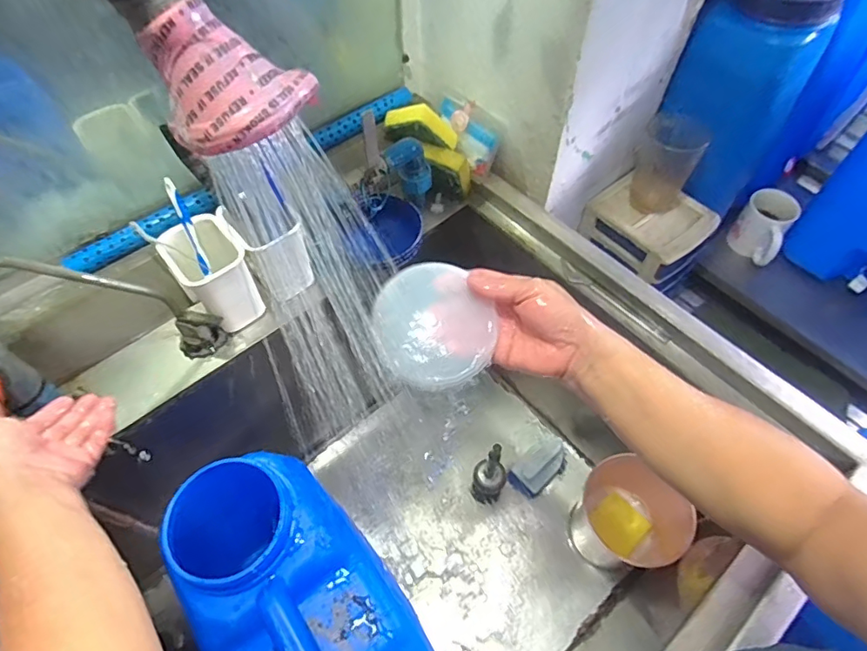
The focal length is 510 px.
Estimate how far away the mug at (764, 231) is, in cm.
91.0
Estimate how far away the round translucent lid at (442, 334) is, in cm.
43.5
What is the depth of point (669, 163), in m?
0.757
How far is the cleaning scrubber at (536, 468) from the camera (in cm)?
89.5
